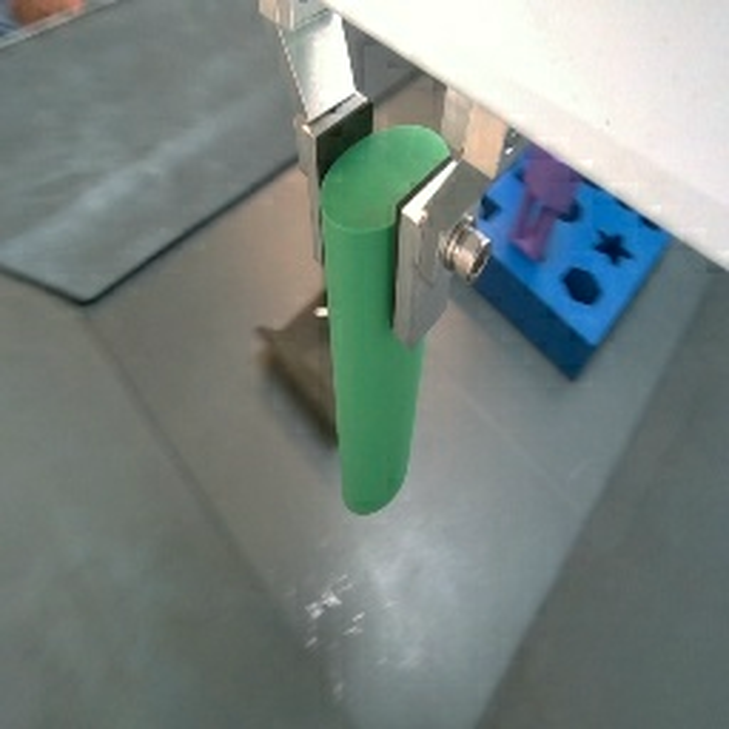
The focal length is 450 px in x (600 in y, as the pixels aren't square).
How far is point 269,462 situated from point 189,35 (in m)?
0.419

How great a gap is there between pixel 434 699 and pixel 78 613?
0.260 metres

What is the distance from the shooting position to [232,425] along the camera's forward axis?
0.448m

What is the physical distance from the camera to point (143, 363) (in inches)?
18.72

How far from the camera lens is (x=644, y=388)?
0.488 meters

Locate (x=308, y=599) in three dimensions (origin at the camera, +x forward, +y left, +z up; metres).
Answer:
(0.379, 0.040, -0.151)

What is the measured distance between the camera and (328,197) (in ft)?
0.410

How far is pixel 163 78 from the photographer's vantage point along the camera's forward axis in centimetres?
53.9

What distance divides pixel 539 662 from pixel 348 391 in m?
0.285

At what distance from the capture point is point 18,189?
0.469 meters

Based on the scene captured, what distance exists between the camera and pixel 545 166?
1.404 feet

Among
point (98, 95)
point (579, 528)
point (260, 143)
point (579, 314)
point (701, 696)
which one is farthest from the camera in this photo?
point (260, 143)

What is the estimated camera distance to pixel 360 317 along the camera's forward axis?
5.43 inches

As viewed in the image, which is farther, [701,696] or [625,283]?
[625,283]

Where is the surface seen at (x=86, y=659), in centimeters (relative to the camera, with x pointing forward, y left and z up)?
(25.9, 15.8, -13.0)

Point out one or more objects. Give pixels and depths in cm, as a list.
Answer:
- blue board (579, 277): 50.1 cm
- peg (368, 337): 14.4 cm

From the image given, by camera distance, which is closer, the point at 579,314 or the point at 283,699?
the point at 283,699

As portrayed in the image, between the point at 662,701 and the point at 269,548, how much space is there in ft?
0.980
